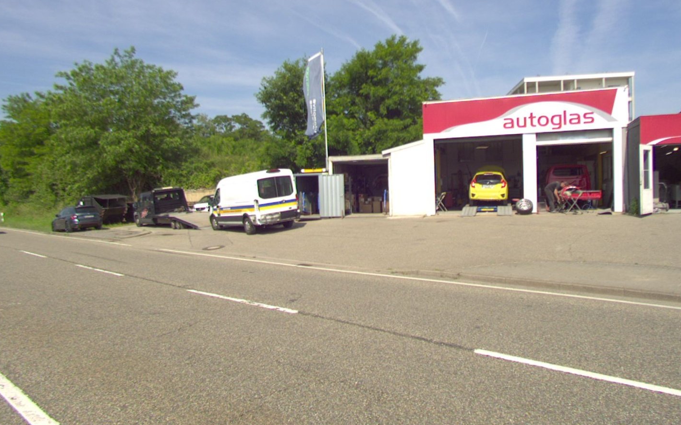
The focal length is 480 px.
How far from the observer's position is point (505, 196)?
810 inches

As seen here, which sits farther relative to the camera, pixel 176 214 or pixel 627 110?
pixel 176 214

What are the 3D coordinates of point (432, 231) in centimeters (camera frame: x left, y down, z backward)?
(-324, 66, -1662)

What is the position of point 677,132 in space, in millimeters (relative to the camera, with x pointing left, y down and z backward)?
(-11753, -2726, -16207)

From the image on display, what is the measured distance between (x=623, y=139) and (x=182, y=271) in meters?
16.7

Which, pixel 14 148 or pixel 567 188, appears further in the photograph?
pixel 14 148

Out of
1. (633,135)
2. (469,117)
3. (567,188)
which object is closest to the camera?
(633,135)

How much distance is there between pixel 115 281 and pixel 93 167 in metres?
32.7

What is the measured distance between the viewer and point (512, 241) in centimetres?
1369

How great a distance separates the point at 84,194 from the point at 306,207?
69.1 feet

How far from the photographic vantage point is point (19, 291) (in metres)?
9.10

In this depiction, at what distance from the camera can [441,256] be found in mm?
12382

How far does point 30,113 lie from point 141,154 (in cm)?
1831

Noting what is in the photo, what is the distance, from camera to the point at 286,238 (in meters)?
18.4

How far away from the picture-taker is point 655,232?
44.0 feet

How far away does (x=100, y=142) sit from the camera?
35974 millimetres

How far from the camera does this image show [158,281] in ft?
34.2

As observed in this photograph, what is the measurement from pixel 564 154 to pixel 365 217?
1351 centimetres

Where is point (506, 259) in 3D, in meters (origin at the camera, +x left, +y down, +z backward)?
(-4.05, 1.10, -11.53)

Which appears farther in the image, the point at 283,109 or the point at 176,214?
the point at 283,109

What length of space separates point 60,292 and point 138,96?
29.2 m

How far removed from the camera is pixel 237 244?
17.9m

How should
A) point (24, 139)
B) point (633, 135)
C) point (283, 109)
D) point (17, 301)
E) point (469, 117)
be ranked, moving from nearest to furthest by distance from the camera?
point (17, 301), point (633, 135), point (469, 117), point (283, 109), point (24, 139)
